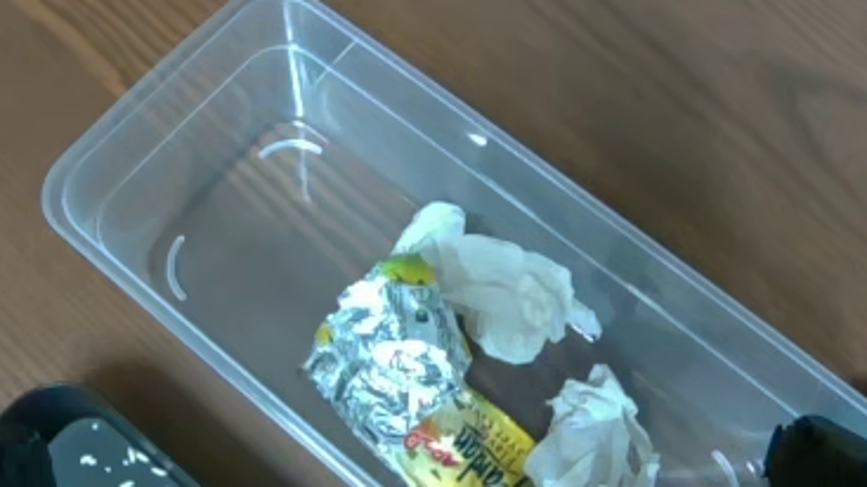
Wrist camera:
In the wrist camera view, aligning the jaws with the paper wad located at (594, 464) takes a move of 78 millimetres to the right and 169 millimetres down.
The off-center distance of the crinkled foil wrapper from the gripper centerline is 7 millimetres to the left.
